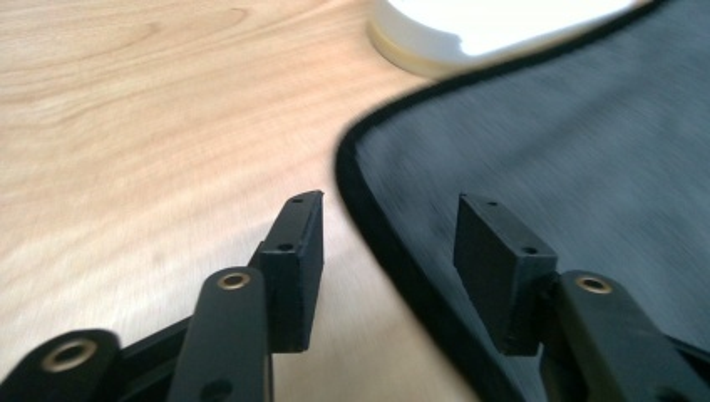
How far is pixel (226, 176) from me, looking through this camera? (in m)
Roughly 0.133 meters
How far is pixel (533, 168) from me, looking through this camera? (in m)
Roughly 0.153 meters
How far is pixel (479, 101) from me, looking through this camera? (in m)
Roughly 0.170 meters
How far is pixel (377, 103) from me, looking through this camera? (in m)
Roughly 0.161 meters
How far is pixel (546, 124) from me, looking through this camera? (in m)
Roughly 0.168 meters
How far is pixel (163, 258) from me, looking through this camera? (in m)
Roughly 0.114 meters
